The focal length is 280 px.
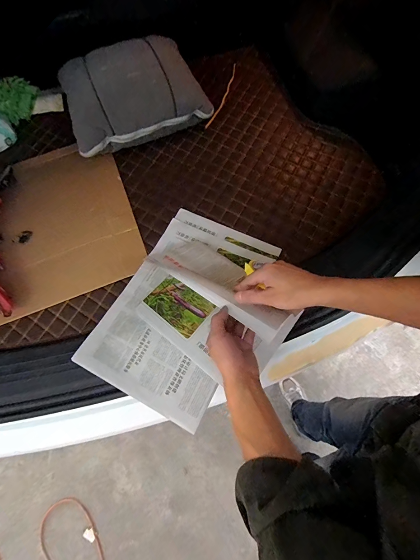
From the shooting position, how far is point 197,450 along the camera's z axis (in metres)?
1.203

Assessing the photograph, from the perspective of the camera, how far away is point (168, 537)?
1123mm

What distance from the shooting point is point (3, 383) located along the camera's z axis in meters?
0.556

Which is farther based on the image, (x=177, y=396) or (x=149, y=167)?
(x=149, y=167)

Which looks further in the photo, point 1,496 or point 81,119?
point 1,496

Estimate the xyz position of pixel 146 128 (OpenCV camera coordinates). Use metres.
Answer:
(-0.163, -0.390, 0.715)

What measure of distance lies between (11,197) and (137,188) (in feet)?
1.003

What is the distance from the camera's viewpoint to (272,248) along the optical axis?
0.641 meters

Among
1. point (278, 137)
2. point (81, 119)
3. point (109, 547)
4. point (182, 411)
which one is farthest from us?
point (109, 547)

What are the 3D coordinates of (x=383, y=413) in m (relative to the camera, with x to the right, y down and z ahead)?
(0.283, 0.219, 0.455)

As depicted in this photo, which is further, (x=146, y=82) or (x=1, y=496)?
(x=1, y=496)

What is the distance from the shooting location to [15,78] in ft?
2.617

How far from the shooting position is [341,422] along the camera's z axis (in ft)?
2.280

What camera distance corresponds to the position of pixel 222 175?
737mm

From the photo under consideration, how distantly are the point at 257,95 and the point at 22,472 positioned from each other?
1.752m

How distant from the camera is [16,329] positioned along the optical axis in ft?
1.994

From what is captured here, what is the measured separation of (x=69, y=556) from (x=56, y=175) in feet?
4.696

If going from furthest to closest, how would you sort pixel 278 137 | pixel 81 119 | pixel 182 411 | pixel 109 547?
pixel 109 547
pixel 278 137
pixel 81 119
pixel 182 411

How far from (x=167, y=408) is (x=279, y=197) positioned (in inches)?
21.68

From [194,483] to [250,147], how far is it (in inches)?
50.94

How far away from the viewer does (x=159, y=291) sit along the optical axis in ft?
2.008

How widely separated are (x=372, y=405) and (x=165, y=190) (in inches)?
28.55

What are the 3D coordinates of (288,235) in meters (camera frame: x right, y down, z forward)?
(0.187, -0.107, 0.660)
